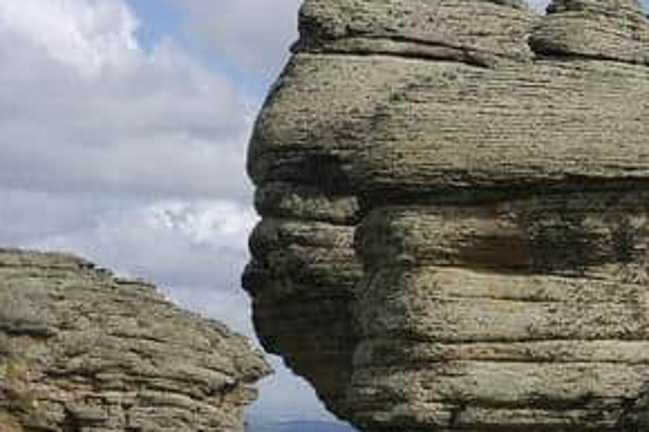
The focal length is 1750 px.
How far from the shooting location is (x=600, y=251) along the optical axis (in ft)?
142

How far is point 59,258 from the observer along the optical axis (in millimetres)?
62541

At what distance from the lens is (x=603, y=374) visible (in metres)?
42.4

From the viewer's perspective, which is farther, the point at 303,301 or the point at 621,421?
the point at 303,301

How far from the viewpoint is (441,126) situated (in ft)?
144

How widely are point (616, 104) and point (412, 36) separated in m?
10.9

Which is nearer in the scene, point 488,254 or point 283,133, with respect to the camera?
point 488,254

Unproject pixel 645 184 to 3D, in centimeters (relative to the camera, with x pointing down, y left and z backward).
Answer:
(-78, -798, -4321)

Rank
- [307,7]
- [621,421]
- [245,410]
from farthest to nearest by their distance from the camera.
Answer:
[245,410], [307,7], [621,421]

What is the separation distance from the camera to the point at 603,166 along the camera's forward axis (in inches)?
1691

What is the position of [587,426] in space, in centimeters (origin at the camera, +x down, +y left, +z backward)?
(510, -638, -4229)

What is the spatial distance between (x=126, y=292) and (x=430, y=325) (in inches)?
853

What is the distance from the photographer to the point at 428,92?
44.6 meters

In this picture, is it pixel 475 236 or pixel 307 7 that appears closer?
pixel 475 236

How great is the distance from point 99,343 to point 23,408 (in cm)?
344

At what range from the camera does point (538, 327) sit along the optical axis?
142 feet

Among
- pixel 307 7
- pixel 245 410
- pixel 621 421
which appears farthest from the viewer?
pixel 245 410

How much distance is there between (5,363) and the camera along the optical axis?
58994 millimetres

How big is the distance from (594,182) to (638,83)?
11.0 ft

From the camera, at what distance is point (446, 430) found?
140 feet

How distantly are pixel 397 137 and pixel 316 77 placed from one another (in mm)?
9467

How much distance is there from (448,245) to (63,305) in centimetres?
2067

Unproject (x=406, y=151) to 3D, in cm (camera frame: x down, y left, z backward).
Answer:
(-163, -205, -4394)
